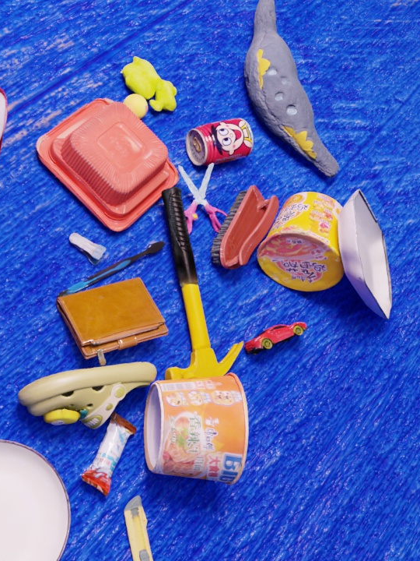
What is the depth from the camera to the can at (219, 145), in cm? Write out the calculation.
Edges: (185, 148), (252, 135)
Real size across the line of sight ≈ 11.1 cm
Size in pixels = √((252 - 185)² + (148 - 135)²) = 68 px
Focal length ≈ 710 px
Depth = focal length · real size / size in pixels = 710 · 11.1 / 68 = 115.9 cm
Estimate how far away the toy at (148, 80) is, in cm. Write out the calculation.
Edges: (127, 64), (174, 109)
Real size across the line of sight ≈ 10.7 cm
Size in pixels = √((174 - 127)² + (109 - 64)²) = 65 px
Depth = focal length · real size / size in pixels = 710 · 10.7 / 65 = 116.9 cm
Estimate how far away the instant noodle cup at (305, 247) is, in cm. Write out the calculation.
Edges: (304, 191), (304, 291)
Real size across the line of sight ≈ 16.0 cm
Size in pixels = 291 - 191 = 100 px
Depth = focal length · real size / size in pixels = 710 · 16.0 / 100 = 113.6 cm
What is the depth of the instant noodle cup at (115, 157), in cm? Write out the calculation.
Edges: (67, 117), (154, 203)
Real size across the line of sight ≈ 18.4 cm
Size in pixels = √((154 - 67)² + (203 - 117)²) = 122 px
Depth = focal length · real size / size in pixels = 710 · 18.4 / 122 = 107.1 cm
